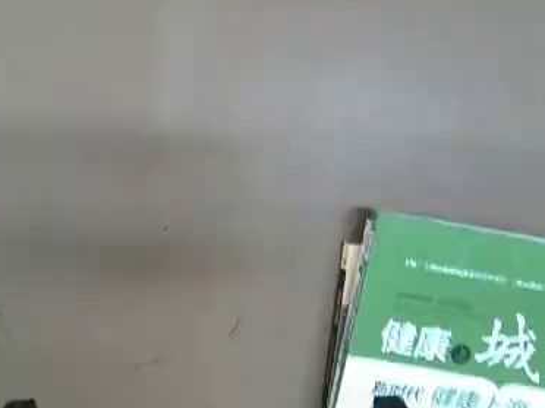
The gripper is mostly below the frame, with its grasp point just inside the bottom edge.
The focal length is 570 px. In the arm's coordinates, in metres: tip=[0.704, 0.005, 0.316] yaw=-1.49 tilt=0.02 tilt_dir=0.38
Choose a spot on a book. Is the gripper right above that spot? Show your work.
Book: pixel (460, 319)
Going straight down, the gripper lands at: (235, 233)
Error right in the picture: about 0.169 m
Error up in the picture: about -0.060 m
Picture right, in the arm's axes = (cos(yaw), sin(yaw)) = (cos(-1.49), sin(-1.49)) = (0.081, -0.997)
Picture up, in the arm's axes = (-sin(yaw), cos(yaw)) = (0.997, 0.081)
Move = error right * picture right + error up * picture up = 0.169 * (0.081, -0.997) + (-0.060) * (0.997, 0.081) = (-0.046, -0.173) m
New position = tip + move = (0.704, 0.005) + (-0.046, -0.173) = (0.658, -0.168) m
Length of the move = sqrt((-0.046)^2 + (-0.173)^2) = 0.179 m
Lined up (within 0.02 m)? 0.179 >= 0.02, so no
